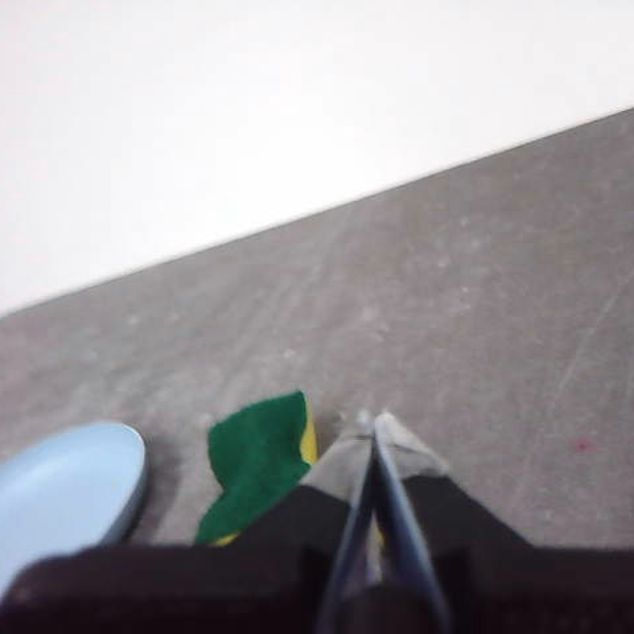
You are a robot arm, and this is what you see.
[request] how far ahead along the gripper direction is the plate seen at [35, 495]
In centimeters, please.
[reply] About 25.8cm, forward only.
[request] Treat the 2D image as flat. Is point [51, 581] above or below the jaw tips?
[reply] Point [51, 581] appears below the jaw tips in the 2D image.
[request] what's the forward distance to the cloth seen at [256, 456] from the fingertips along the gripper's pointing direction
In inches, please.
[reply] Still 6.6in.
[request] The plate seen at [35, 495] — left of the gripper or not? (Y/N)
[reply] Y
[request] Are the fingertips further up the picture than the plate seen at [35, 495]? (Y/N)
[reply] Y.
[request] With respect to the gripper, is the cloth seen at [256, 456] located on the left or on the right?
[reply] left
